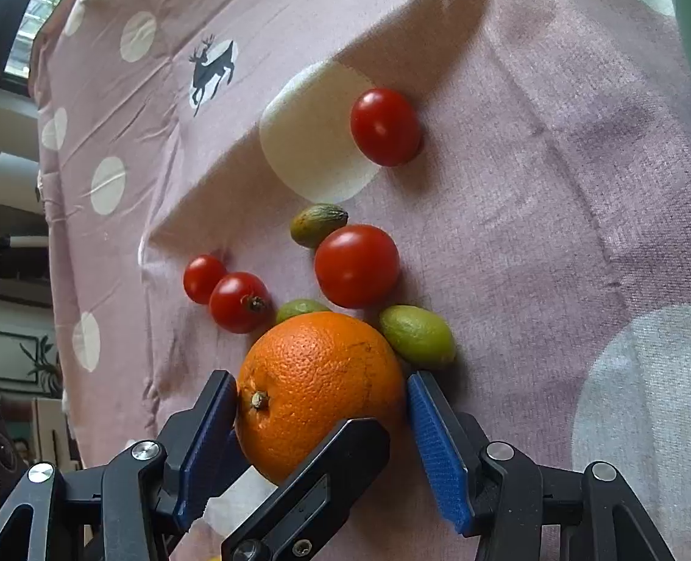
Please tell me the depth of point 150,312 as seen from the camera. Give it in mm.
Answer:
The camera is 223 millimeters from point 150,312.
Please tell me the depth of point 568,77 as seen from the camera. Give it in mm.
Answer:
The camera is 84 millimeters from point 568,77.
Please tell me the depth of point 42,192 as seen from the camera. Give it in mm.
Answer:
The camera is 374 millimeters from point 42,192.
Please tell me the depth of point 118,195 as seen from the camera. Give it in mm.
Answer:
The camera is 348 millimeters from point 118,195.
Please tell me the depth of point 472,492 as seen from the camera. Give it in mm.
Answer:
The camera is 67 millimeters from point 472,492.
